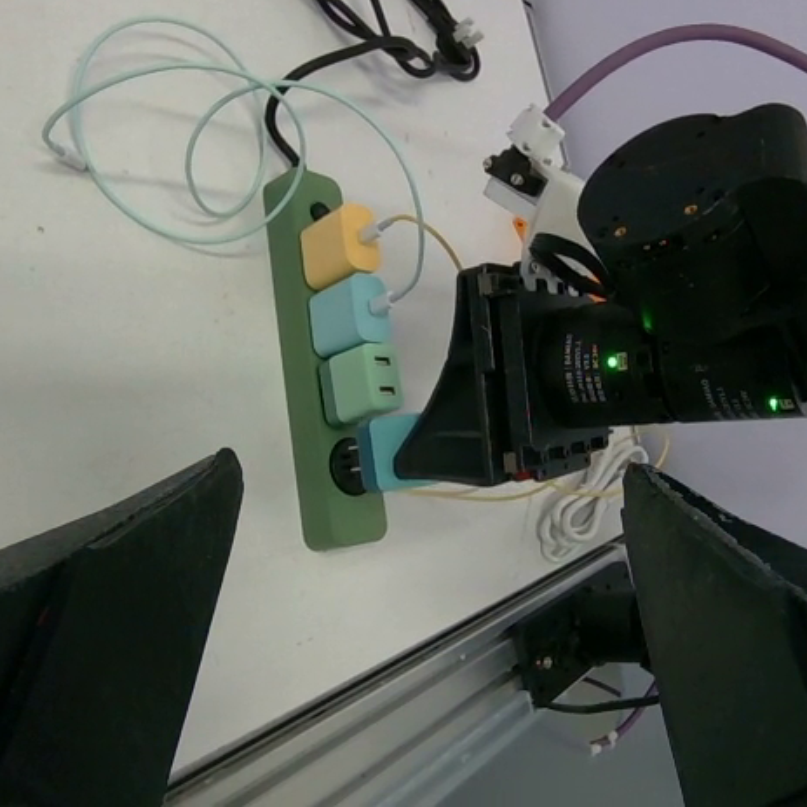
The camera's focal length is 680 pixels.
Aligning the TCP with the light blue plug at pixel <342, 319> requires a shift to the left.
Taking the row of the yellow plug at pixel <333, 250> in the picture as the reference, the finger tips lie below it.
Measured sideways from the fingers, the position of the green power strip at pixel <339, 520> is 67 millimetres left.
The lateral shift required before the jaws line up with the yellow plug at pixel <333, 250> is 72 millimetres left.
